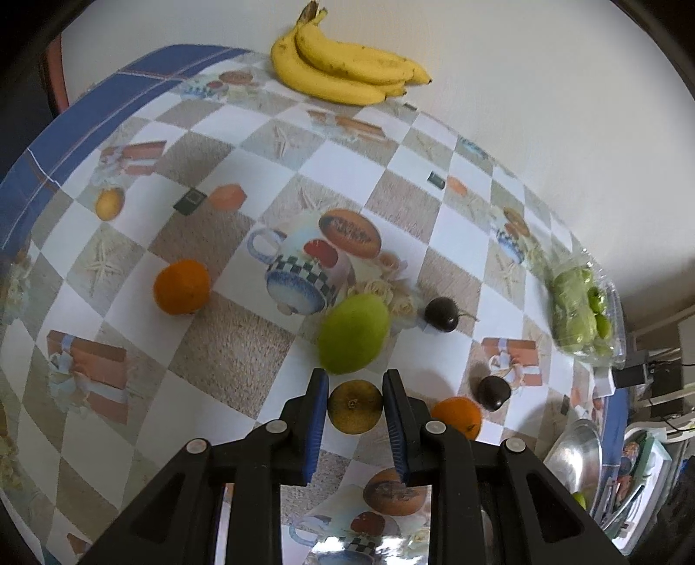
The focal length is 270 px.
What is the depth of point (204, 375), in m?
0.14
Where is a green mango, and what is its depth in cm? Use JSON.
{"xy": [353, 333], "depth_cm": 14.8}
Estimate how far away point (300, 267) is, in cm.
18.5
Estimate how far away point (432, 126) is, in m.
0.31
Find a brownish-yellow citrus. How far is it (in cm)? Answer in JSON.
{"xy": [355, 407], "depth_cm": 11.2}
